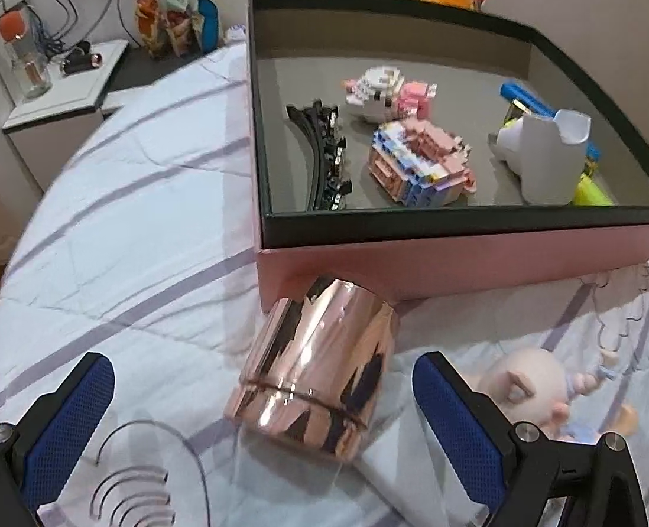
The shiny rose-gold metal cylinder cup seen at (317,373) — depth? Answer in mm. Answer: The camera is 101 millimetres from the shiny rose-gold metal cylinder cup seen at (317,373).
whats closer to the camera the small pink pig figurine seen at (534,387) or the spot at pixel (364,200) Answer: It's the small pink pig figurine seen at (534,387).
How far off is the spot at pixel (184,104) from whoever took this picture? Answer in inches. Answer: Depth: 8.7 inches.
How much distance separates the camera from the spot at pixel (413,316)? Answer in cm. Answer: 15.6 centimetres from the camera.
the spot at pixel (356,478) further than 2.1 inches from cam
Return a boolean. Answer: True
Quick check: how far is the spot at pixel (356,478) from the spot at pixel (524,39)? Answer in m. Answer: roughly 0.390 metres
